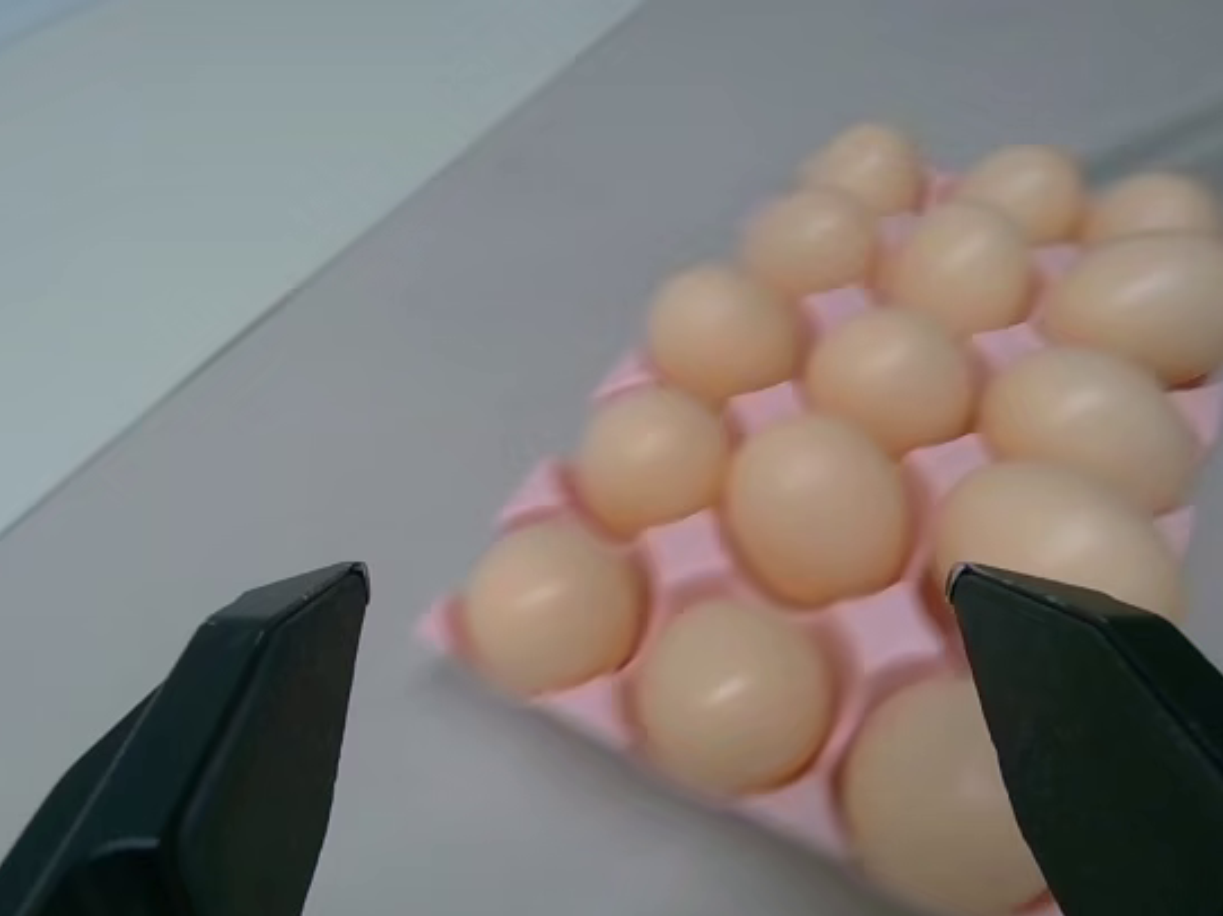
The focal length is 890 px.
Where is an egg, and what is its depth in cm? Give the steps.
Location: (734, 687)
Edges: (650, 647), (814, 756)
Span in pixels = √((814 − 650)² + (756 − 647)²) = 197 px
Physical span ≈ 3.6 cm
Depth = focal length × physical span / span in pixels = 890 × 3.6 / 197 = 16.3 cm
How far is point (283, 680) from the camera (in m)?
0.077
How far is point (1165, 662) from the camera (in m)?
0.074
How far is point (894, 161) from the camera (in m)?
0.270
